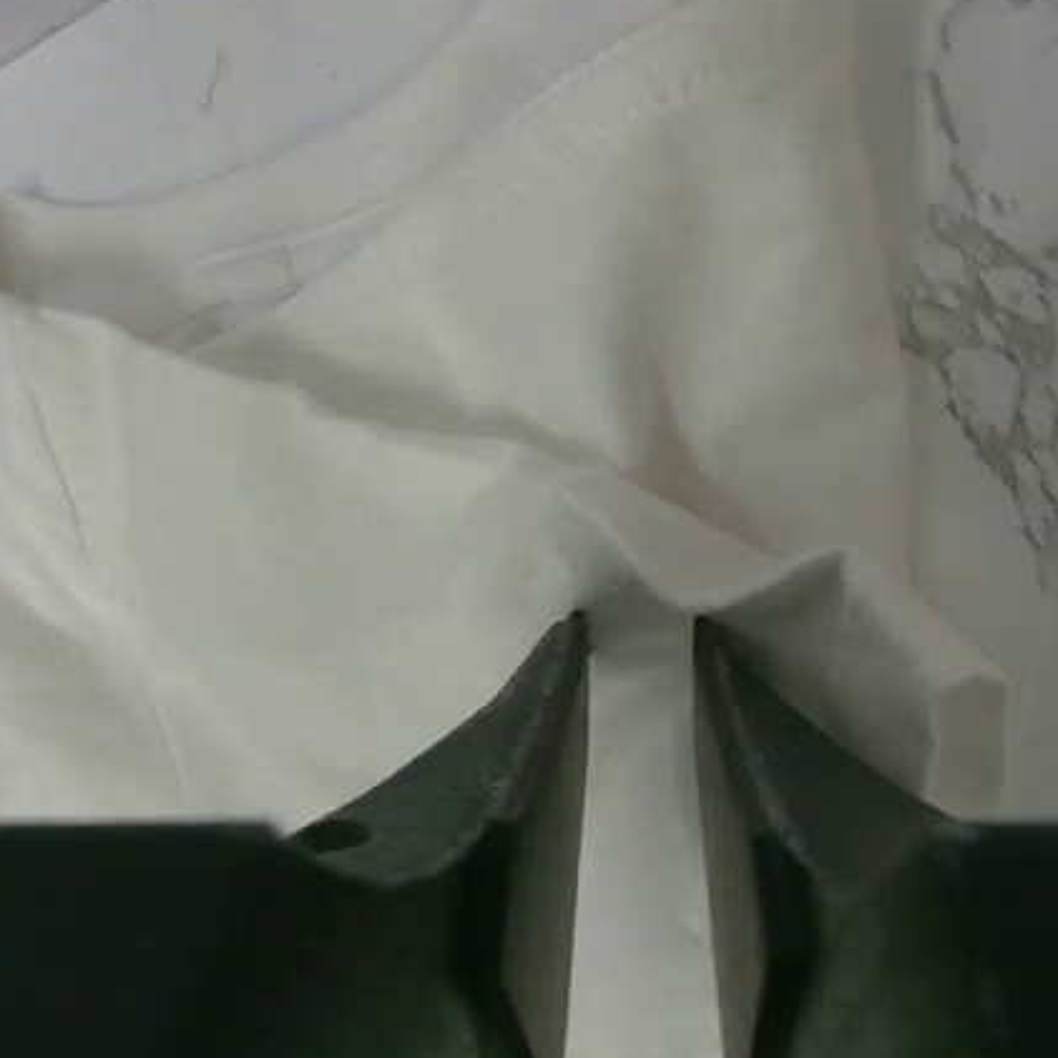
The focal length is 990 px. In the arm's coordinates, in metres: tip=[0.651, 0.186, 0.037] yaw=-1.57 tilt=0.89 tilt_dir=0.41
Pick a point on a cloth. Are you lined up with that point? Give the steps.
Cloth: pixel (242, 466)
Where the gripper would land if it went straight down: (641, 644)
Offset right in the picture ≈ -0.076 m
Offset up in the picture ≈ 0.027 m
Picture right, in the arm's axes = (cos(yaw), sin(yaw)) = (cos(-1.57), sin(-1.57)) = (0.001, -1.000)
Picture up, in the arm's axes = (-sin(yaw), cos(yaw)) = (1.000, 0.001)
Move = offset right × picture right + offset up × picture up = -0.076 × (0.001, -1.000) + 0.027 × (1.000, 0.001) = (0.027, 0.076) m
Target = tip + move = (0.651, 0.186) + (0.027, 0.076) = (0.678, 0.262) m
Distance to move = √(0.027² + 0.076²) = 0.081 m
Lined up (within 0.02 m)? 0.081 ≥ 0.02, so no
